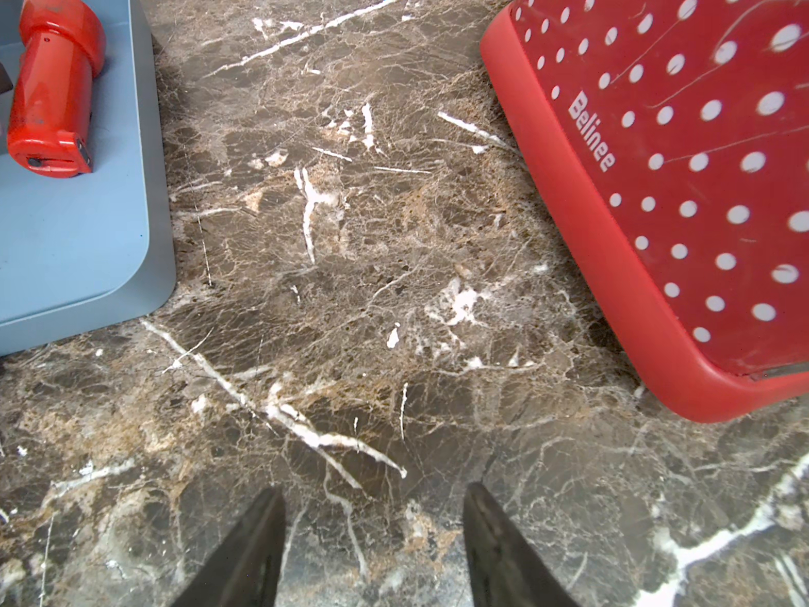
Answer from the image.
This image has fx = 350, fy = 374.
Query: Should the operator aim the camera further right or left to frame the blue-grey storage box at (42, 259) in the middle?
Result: Left
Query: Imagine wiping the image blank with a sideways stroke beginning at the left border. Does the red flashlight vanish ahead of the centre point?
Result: Yes
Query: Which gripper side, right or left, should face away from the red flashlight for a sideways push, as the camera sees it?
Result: Right
